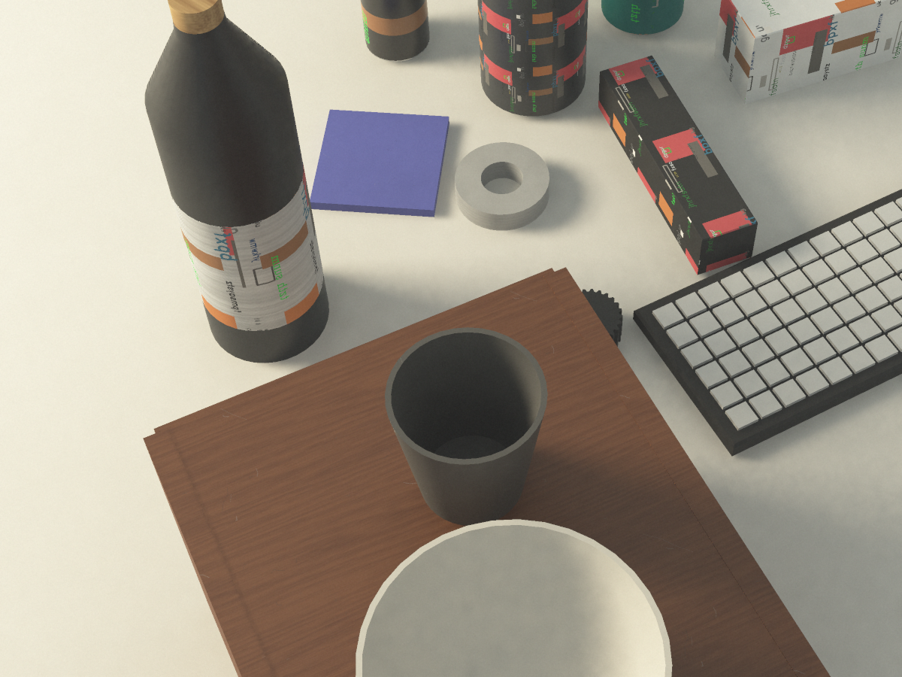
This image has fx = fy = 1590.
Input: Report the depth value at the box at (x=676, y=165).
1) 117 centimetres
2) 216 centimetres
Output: 1
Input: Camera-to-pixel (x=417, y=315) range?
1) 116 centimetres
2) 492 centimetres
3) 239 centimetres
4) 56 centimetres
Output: 1
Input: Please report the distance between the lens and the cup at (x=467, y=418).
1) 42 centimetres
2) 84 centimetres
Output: 2
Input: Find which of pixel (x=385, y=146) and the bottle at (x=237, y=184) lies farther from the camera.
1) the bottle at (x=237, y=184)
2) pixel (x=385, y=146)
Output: 2
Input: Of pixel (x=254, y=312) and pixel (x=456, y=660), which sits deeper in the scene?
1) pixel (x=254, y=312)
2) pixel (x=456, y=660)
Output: 1
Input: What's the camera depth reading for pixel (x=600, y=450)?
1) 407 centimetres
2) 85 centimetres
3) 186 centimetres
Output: 2
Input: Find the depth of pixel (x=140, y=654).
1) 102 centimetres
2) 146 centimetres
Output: 1
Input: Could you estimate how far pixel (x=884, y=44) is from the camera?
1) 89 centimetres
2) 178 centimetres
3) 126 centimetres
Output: 3
